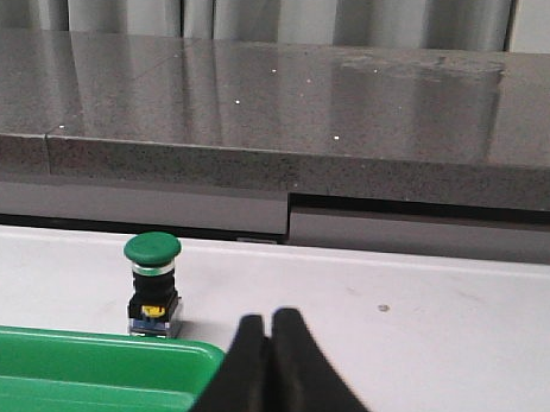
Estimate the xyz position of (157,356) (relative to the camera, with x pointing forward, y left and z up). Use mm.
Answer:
(377, 76, -97)

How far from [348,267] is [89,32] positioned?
0.720m

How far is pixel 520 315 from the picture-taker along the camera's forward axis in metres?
0.474

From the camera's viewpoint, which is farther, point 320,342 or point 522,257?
point 522,257

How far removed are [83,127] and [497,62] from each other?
66.5 centimetres

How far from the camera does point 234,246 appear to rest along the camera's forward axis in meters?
0.558

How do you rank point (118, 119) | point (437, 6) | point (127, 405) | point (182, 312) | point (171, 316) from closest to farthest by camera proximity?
1. point (127, 405)
2. point (171, 316)
3. point (182, 312)
4. point (118, 119)
5. point (437, 6)

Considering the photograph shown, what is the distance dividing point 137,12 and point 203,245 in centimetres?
59.4

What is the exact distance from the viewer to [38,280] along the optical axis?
0.494 meters

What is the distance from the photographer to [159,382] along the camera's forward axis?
1.238 ft

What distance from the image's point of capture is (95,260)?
0.525m

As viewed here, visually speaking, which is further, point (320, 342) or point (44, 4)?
point (44, 4)

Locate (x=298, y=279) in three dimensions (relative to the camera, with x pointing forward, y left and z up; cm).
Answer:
(50.8, -2.1, -6.4)

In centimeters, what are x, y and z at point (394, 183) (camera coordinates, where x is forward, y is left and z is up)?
(51.8, -10.6, 2.0)

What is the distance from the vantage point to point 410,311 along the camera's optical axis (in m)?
0.472

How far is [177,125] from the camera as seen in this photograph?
22.73 inches

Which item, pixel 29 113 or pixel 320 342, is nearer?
pixel 320 342

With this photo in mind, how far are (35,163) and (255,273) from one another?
0.231 metres

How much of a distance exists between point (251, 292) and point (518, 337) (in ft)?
0.682

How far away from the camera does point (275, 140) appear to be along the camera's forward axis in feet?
1.794

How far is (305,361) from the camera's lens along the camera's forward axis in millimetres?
91

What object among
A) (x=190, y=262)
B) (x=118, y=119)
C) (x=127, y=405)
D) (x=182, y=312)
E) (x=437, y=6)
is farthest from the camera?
(x=437, y=6)

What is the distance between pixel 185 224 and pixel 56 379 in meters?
0.222
